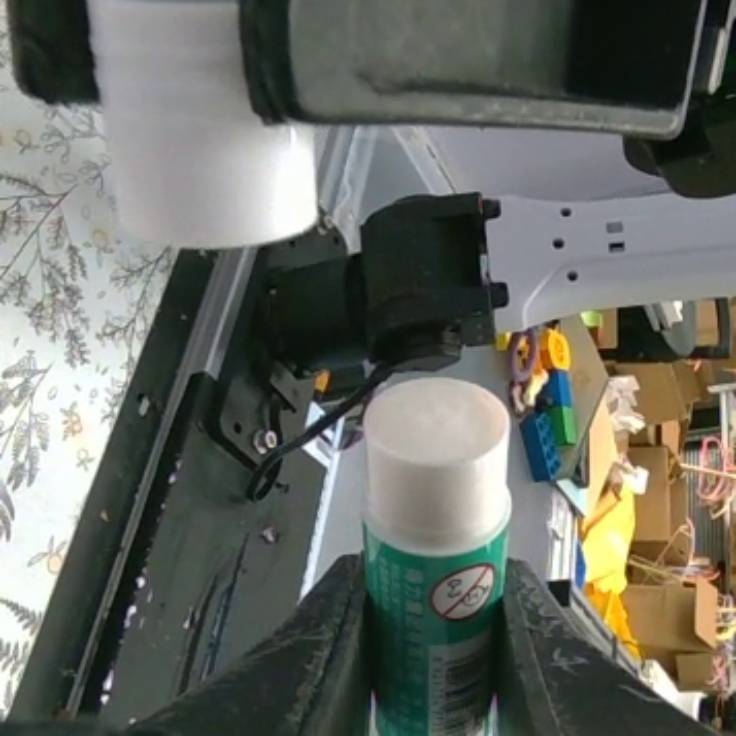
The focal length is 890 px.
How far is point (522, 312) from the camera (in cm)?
46.3
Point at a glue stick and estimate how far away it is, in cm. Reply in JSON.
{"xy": [438, 419], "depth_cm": 10.8}
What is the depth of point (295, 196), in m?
0.084
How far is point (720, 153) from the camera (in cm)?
25.7
